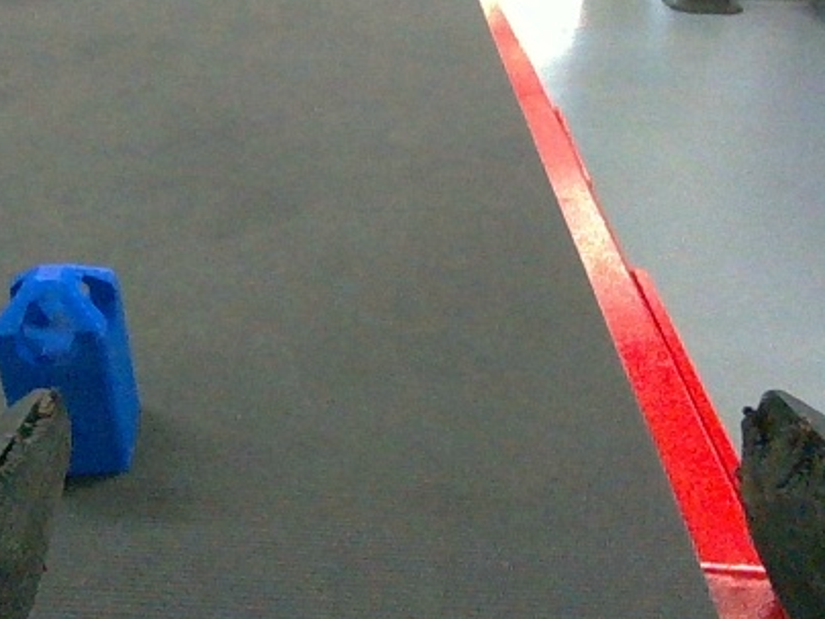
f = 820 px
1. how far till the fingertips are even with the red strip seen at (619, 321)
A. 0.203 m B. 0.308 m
B
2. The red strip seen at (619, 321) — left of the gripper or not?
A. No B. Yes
A
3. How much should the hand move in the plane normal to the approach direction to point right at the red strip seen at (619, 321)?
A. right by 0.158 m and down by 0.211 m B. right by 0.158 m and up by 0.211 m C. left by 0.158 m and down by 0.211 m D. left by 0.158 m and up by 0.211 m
A
